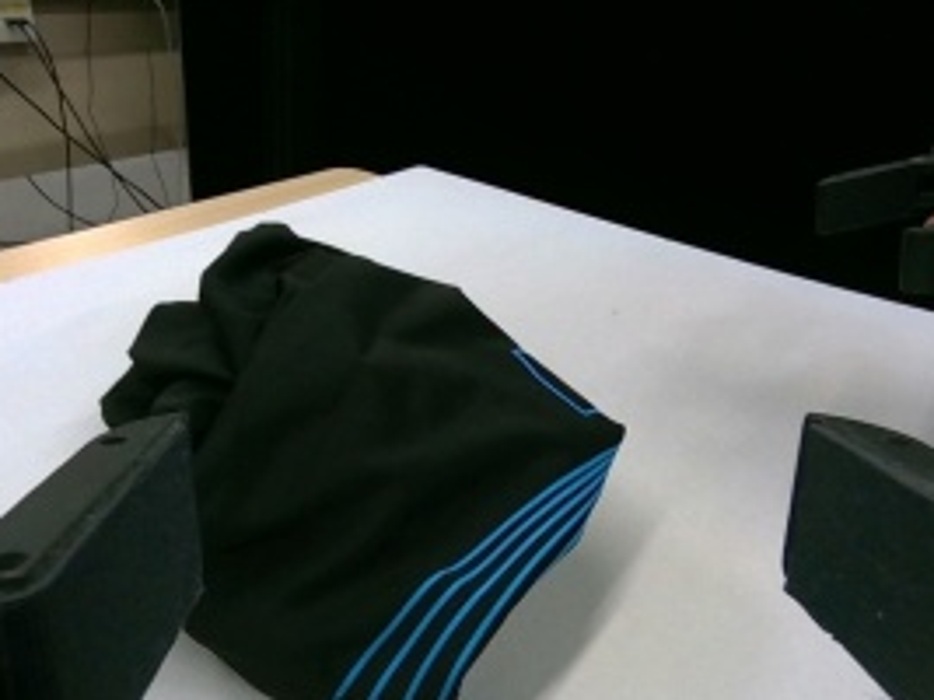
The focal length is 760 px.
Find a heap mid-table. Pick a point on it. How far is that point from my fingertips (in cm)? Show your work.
Where the fingertips would meet: pixel (495, 449), depth ~ 11.4 cm
Heap mid-table: pixel (390, 488), depth ~ 22.4 cm
Forward = object depth - fingertip depth = 22.4 - 11.4 = 11.0 cm
Right of the fingertips ~ -2.2 cm
Down from the fingertips ~ 1.9 cm
Straight-line distance = sqrt(forward**2 + right**2 + down**2) = sqrt(11.0**2 + (-2.2)**2 + 1.9**2) = 11.4 cm
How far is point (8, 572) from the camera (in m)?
0.060
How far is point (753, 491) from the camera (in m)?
0.336
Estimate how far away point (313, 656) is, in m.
0.216
